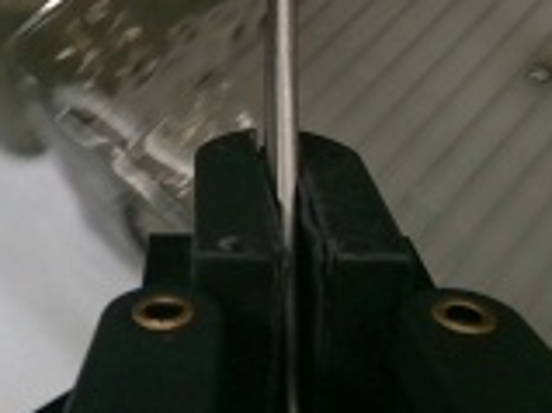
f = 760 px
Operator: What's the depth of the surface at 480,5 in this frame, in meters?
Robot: 0.250m.
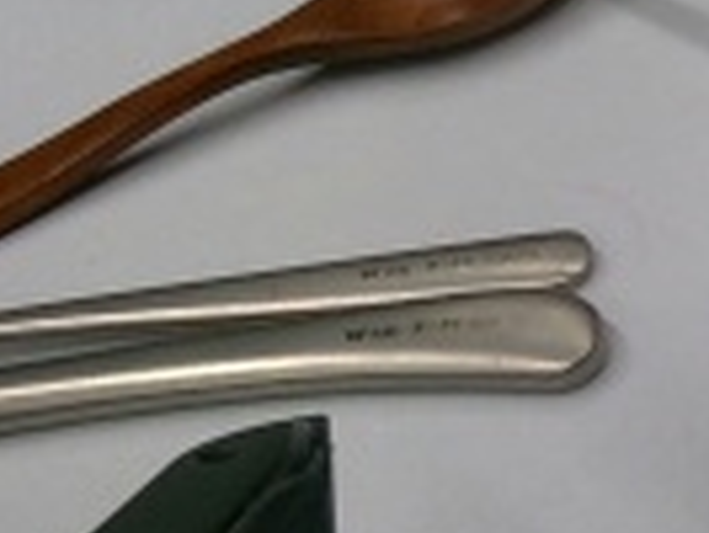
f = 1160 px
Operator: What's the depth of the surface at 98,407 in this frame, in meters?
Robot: 0.197m.
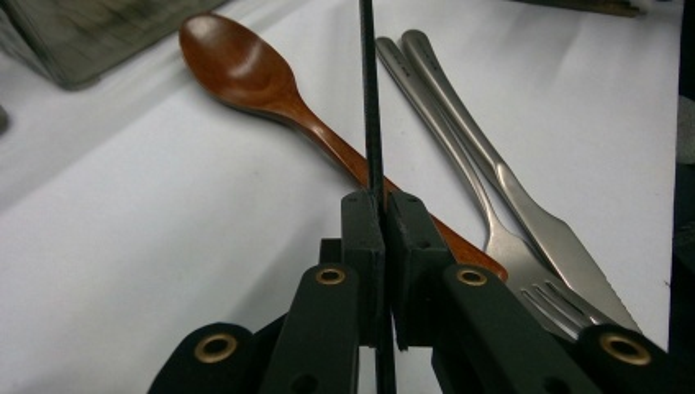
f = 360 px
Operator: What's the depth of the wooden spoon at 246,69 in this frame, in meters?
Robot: 0.162m.
